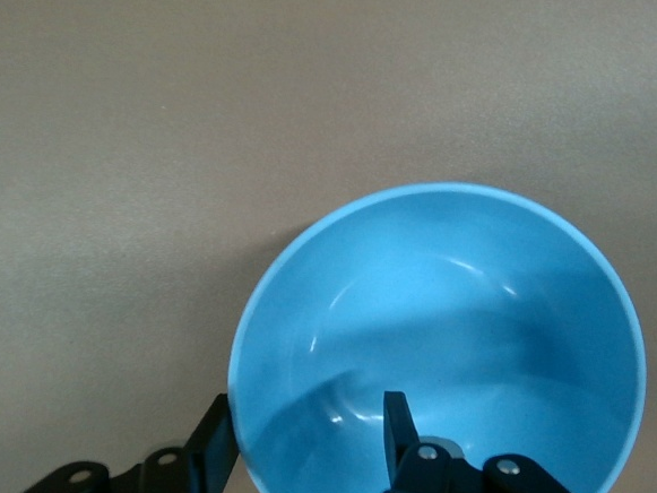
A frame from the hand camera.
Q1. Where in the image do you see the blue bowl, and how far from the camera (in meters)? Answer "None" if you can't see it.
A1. (x=472, y=311), 0.173 m

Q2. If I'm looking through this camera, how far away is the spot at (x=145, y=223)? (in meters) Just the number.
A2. 0.187

